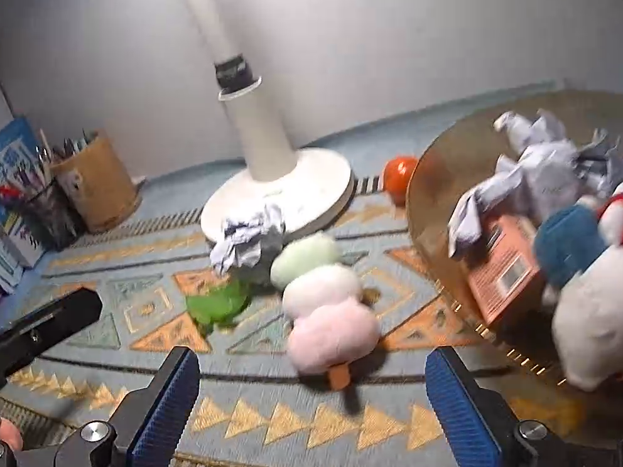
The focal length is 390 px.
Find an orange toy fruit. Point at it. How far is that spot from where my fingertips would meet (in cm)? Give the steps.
Where the fingertips would meet: pixel (312, 357), depth ≈ 12.9 cm
Orange toy fruit: pixel (398, 172), depth ≈ 30.7 cm
Ahead = object depth - fingertip depth = 30.7 - 12.9 = 17.8 cm
Right of the fingertips ≈ 7.1 cm
Down from the fingertips ≈ -10.0 cm
Total distance = √(ahead² + right² + down²) = √(17.8² + 7.1² + (-10.0)²) = 21.6 cm
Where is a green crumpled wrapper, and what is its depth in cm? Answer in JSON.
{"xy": [218, 303], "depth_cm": 28.3}
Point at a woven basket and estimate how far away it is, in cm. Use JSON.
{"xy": [456, 159], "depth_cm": 24.6}
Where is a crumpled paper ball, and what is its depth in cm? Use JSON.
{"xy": [246, 240], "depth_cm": 27.1}
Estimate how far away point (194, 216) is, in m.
0.432
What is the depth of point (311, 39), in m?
0.364
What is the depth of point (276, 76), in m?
0.401
